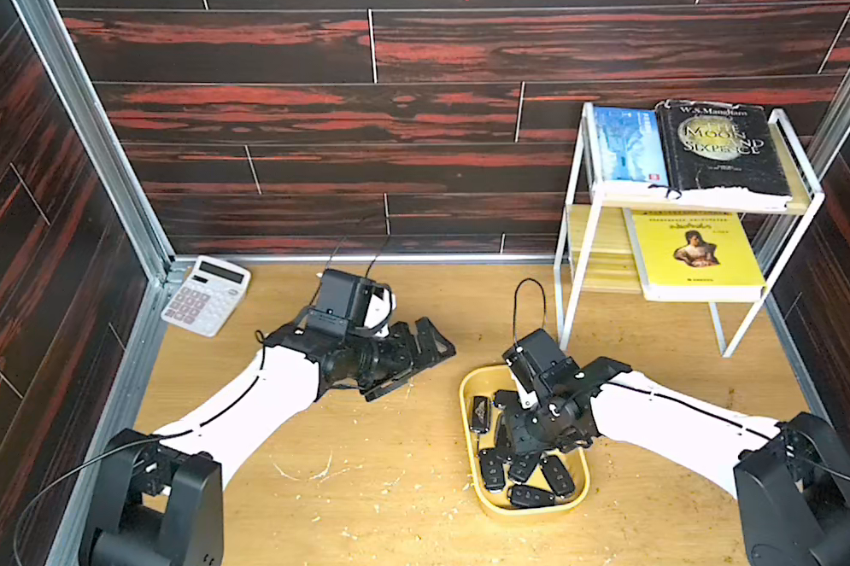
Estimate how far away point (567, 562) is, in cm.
86.8
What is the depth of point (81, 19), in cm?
89.5
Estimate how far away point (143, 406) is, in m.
1.035
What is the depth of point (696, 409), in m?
0.573
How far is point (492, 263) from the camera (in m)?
1.254
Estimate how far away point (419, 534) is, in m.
0.892
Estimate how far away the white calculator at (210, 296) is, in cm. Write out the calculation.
Actual size ≈ 14.8 cm
Edge pixels: (188, 330), (231, 262)
Size in pixels = √((231 − 188)² + (330 − 262)²) = 80 px
Focal length ≈ 630 px
Depth = focal length × actual size / size in pixels = 630 × 14.8 / 80 = 116.5 cm
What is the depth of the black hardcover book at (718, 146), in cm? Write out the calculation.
Actual size ≈ 16.0 cm
Edge pixels: (660, 147), (776, 145)
Size in pixels = √((776 − 660)² + (147 − 145)²) = 116 px
Depth = focal length × actual size / size in pixels = 630 × 16.0 / 116 = 86.9 cm
